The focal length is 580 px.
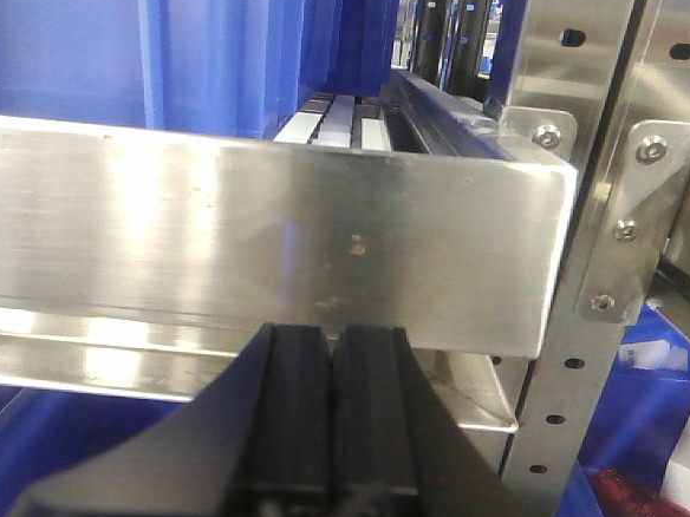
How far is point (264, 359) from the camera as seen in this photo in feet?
0.34

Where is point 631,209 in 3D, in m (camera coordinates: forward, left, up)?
(0.333, -0.158, 0.027)

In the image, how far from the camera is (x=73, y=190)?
195 millimetres

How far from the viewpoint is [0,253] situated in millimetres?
201

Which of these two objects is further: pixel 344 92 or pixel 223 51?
pixel 344 92

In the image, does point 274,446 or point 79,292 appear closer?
point 274,446

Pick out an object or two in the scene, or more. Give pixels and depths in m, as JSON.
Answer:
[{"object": "steel shelf lip", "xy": [252, 231], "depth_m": 0.200}]

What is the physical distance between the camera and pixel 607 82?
0.970 ft

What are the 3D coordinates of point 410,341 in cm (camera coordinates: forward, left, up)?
(21.4, -2.4, -3.0)

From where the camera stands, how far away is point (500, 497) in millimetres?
73

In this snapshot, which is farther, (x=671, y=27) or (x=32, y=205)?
(x=671, y=27)

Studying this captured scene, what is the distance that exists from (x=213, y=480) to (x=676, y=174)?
12.83 inches

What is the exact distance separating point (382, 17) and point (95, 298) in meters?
0.49

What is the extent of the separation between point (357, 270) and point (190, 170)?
0.07 meters

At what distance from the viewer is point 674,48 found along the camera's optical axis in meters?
0.28

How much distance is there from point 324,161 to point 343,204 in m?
0.02

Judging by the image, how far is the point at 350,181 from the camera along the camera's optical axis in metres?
0.20

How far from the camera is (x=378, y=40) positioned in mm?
613
